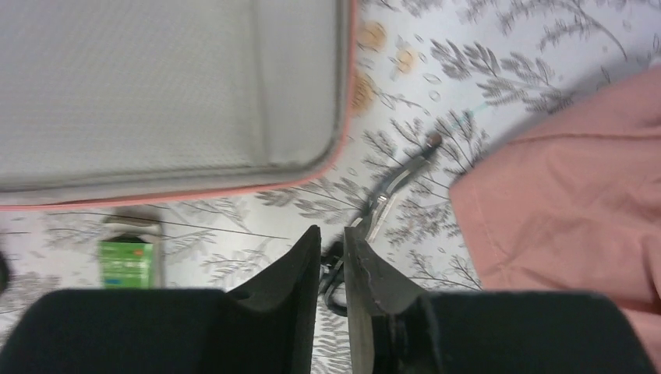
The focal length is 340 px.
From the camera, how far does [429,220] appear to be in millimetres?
240

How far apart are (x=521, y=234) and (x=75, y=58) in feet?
0.929

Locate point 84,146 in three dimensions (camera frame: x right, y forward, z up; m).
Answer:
(-0.121, 0.162, 0.022)

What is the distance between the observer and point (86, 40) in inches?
6.18

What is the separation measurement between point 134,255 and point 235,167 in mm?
93

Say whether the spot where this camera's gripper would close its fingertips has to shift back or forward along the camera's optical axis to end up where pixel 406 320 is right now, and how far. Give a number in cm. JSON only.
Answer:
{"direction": "back", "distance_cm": 11.0}

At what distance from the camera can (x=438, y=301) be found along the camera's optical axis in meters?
0.033

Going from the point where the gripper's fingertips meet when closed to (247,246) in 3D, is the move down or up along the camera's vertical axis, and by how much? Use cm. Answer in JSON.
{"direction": "down", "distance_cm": 2.1}

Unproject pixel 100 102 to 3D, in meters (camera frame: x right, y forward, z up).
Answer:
(-0.113, 0.162, 0.043)

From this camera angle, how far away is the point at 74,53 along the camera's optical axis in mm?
156

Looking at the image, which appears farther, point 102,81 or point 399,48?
point 399,48

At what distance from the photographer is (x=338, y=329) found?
0.824 feet

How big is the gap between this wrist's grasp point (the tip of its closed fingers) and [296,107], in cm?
8.8

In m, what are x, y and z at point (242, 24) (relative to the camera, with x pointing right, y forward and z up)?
(-0.050, 0.183, 0.091)

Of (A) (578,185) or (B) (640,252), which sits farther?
(B) (640,252)

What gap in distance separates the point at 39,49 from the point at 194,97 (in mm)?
66

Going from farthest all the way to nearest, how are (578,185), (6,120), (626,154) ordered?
(578,185) > (626,154) > (6,120)

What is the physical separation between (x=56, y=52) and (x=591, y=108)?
0.291m

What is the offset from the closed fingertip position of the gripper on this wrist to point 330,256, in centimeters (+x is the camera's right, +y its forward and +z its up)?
(-0.2, 9.1, -2.8)

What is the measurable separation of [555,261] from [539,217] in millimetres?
36

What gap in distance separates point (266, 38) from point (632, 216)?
0.873 ft

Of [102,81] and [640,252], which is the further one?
[640,252]

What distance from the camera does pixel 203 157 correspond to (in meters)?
0.184

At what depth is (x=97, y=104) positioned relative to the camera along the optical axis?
6.36 inches

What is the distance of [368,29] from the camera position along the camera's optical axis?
21.6 centimetres

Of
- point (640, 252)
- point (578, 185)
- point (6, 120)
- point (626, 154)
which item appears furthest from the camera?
point (640, 252)

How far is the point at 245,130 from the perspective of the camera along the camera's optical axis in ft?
0.626
